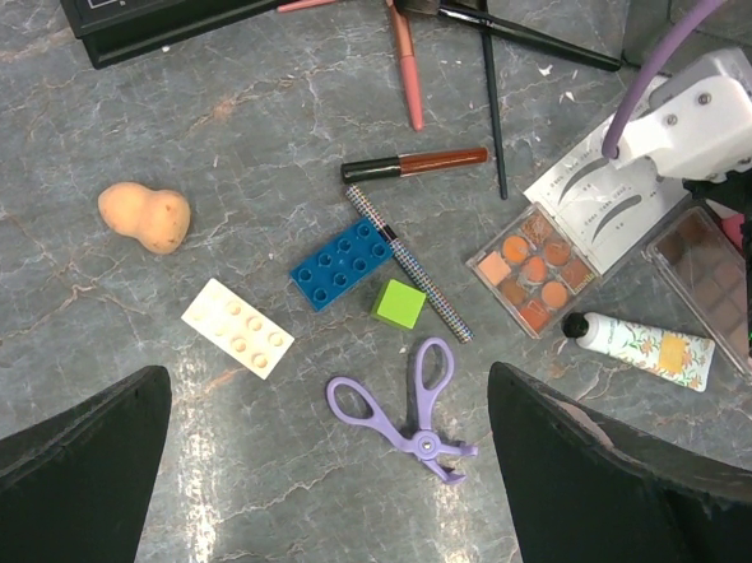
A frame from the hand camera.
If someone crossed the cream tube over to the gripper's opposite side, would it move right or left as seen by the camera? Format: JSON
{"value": "left"}
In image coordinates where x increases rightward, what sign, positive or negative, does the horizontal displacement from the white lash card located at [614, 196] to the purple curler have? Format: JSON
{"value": "negative"}
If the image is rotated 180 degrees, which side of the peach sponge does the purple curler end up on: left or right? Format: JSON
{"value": "left"}
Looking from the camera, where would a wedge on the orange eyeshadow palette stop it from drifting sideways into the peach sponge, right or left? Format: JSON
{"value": "left"}
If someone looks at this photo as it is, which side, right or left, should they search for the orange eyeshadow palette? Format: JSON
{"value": "right"}
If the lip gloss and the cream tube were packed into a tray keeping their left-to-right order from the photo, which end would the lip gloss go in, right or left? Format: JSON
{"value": "left"}
